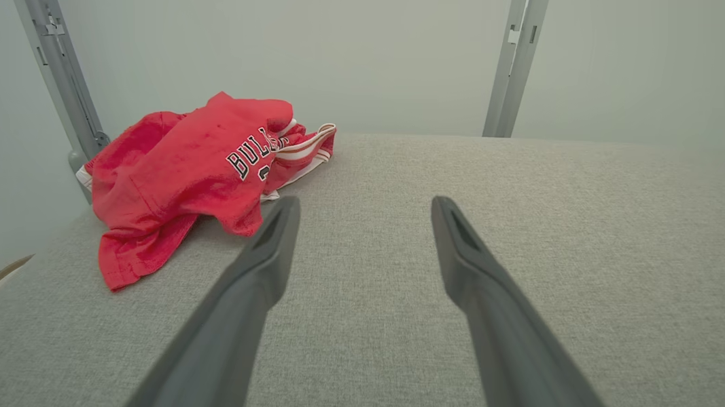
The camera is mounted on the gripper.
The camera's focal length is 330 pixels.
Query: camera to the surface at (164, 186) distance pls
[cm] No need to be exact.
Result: 27 cm, roughly.
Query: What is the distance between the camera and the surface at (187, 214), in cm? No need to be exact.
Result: Its depth is about 28 cm.
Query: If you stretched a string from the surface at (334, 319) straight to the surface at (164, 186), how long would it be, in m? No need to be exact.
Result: Around 0.18 m.
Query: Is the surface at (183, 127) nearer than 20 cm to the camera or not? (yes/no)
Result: No
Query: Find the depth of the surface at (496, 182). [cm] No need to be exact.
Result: The surface at (496, 182) sits about 38 cm away.
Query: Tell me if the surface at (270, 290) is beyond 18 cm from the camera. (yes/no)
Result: No
